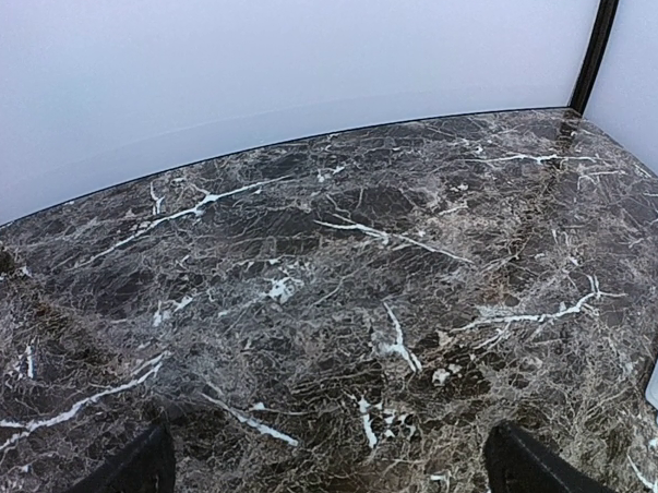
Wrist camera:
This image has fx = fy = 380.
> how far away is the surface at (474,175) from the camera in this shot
approximately 46.6 centimeters
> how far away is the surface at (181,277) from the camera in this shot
approximately 34.7 centimeters
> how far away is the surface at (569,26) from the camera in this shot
approximately 55.3 centimeters
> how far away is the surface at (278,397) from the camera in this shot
approximately 26.9 centimeters
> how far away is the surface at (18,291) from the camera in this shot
approximately 32.9 centimeters
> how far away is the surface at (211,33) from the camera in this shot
approximately 39.5 centimeters
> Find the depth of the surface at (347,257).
approximately 36.5 centimeters
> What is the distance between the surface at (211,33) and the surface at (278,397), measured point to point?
approximately 41.3 centimeters
